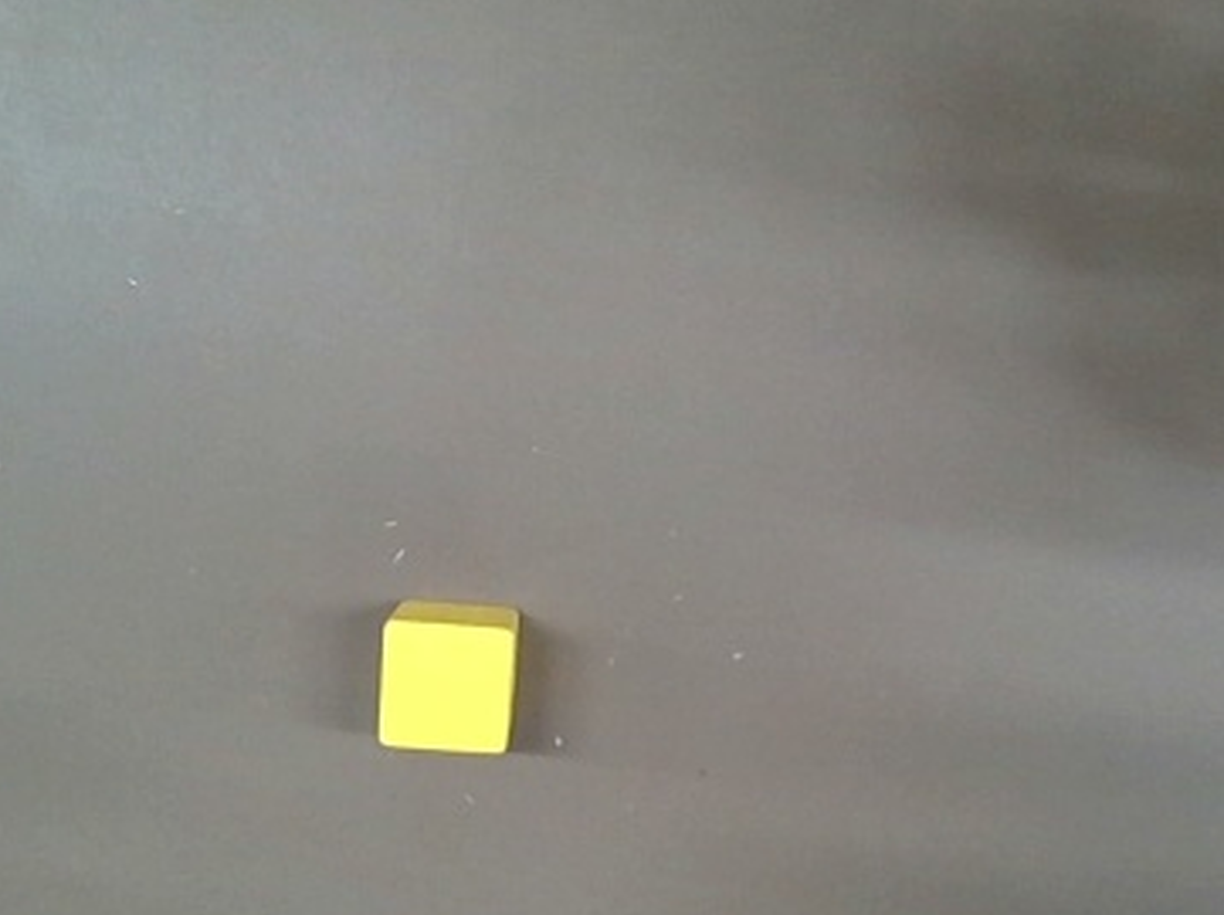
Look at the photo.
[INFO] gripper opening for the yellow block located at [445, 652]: 0.05 m
